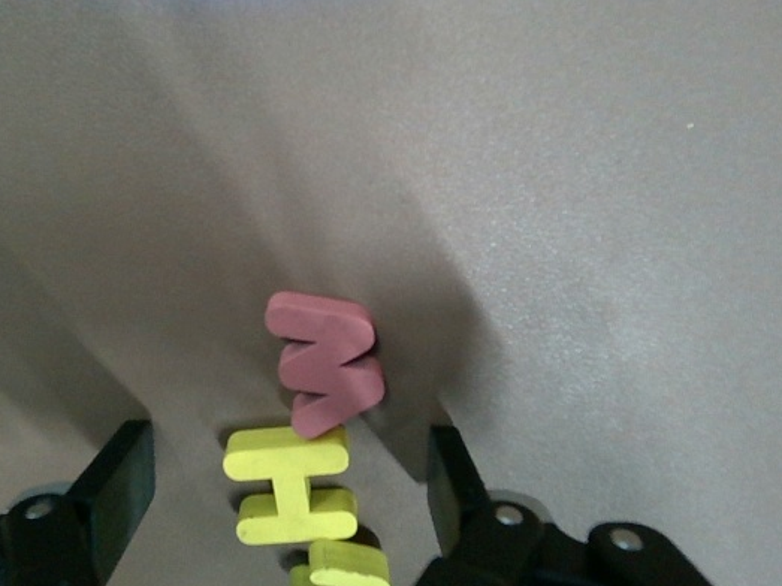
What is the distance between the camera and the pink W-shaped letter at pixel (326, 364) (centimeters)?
Close to 13.2 centimeters.

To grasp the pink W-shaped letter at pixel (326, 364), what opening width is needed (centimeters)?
Approximately 2.3 centimeters.

